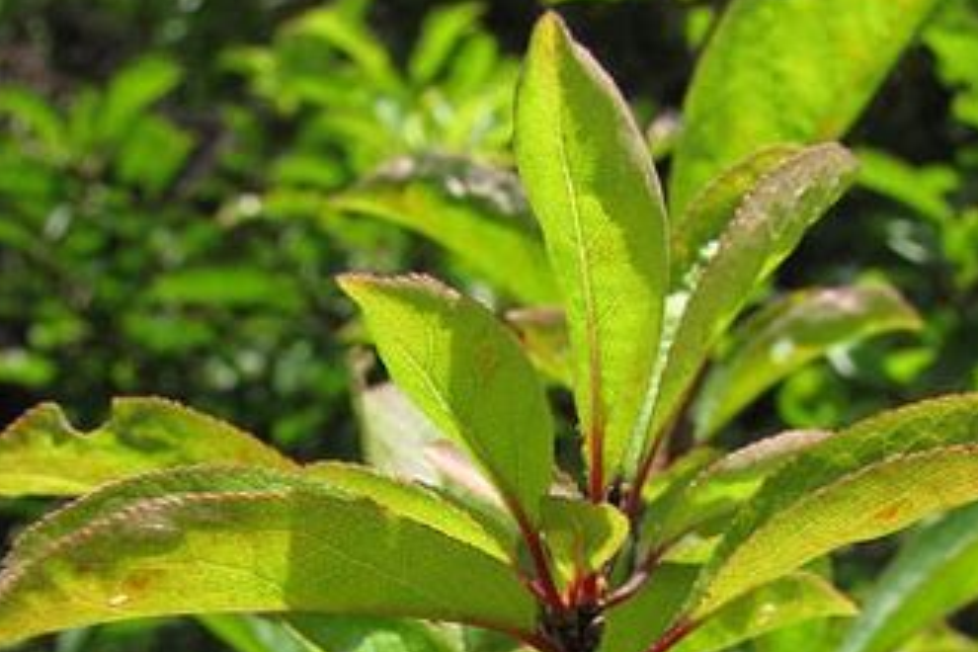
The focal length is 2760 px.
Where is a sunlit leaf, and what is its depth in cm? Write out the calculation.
Pixel: (594, 235)
Opposite edges: (552, 16), (617, 472)
Span in pixels = sqrt((617 - 552)^2 + (472 - 16)^2) = 461 px
Actual span: about 3.3 cm
Depth = focal length * actual span / span in pixels = 2760 * 3.3 / 461 = 19.8 cm
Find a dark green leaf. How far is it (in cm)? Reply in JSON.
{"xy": [872, 502], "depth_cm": 18.4}
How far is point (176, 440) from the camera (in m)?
0.205
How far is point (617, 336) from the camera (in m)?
0.203
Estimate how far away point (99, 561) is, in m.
0.177
